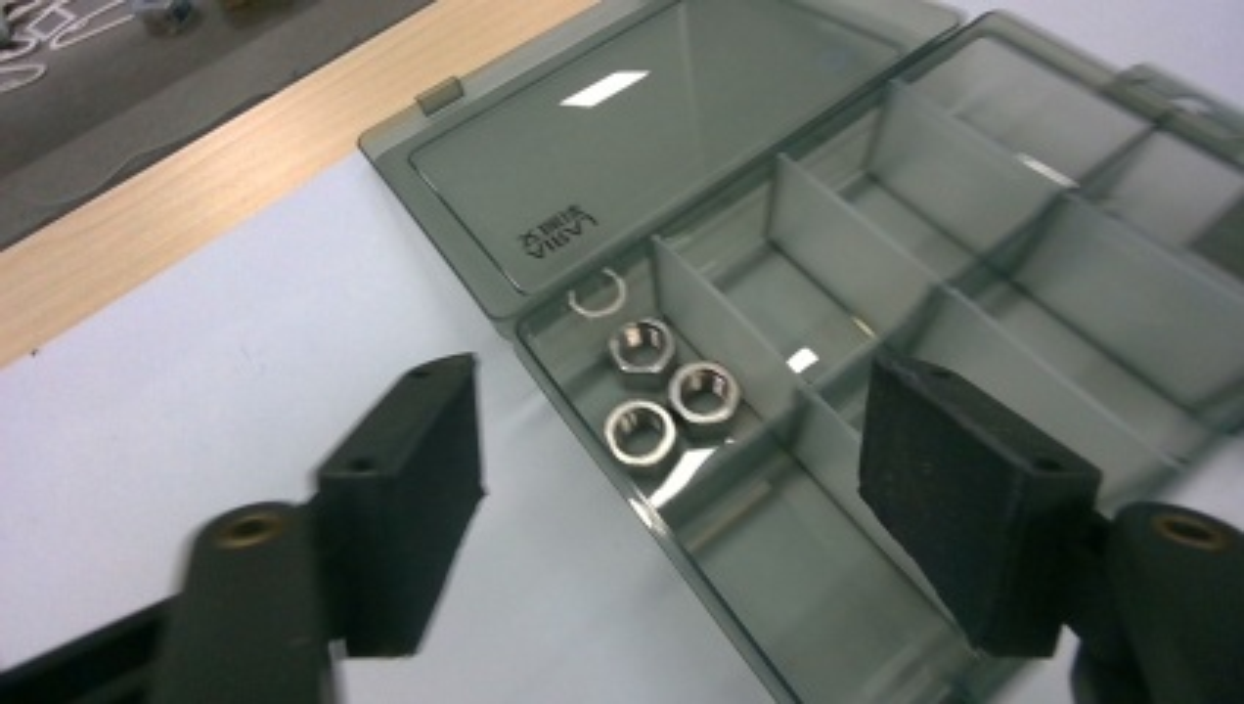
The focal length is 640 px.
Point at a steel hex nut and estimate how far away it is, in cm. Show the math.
Location: (641, 344)
Endpoints: (641, 321), (641, 388)
Span in pixels = 388 - 321 = 67 px
Actual span ≈ 2.2 cm
Depth = focal length * actual span / span in pixels = 640 * 2.2 / 67 = 21.0 cm
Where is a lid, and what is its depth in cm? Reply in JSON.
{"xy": [550, 168], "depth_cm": 25.2}
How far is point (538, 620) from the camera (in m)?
0.179
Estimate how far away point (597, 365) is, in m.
0.210
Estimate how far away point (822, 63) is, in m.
0.262
